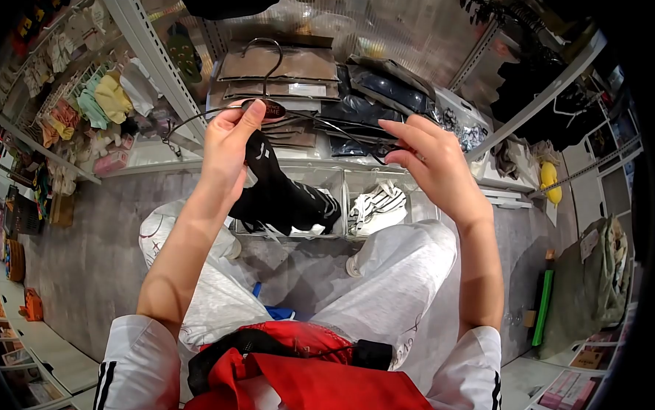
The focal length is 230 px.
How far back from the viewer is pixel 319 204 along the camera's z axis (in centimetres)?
37.9

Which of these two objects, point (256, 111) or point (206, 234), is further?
point (206, 234)

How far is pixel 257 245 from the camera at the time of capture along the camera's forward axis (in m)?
0.808

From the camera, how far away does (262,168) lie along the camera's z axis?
278 millimetres

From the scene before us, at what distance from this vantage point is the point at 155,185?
2.606 feet

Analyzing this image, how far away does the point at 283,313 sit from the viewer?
53.1 centimetres

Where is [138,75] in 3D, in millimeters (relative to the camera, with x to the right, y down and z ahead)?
(-482, -350, 363)

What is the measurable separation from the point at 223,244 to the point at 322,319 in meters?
0.328

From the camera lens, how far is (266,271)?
79.0cm

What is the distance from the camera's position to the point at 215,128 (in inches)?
8.16

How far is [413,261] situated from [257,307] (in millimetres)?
346

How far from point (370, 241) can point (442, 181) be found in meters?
0.413

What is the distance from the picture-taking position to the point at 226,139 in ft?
0.642

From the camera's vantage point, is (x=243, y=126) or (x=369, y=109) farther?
(x=369, y=109)

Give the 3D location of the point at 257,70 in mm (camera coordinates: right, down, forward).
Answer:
(-171, -349, 488)

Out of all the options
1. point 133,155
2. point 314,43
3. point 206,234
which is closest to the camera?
point 206,234

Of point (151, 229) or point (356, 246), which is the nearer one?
point (151, 229)

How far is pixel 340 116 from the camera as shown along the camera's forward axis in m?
0.621

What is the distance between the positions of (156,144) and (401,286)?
995 millimetres

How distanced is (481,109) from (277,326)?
1153 mm

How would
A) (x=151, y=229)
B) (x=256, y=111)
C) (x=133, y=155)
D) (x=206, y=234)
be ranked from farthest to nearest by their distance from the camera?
(x=133, y=155), (x=151, y=229), (x=206, y=234), (x=256, y=111)

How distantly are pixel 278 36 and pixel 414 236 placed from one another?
0.667 m

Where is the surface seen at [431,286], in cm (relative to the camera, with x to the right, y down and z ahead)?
(19.5, 14.7, 36.7)
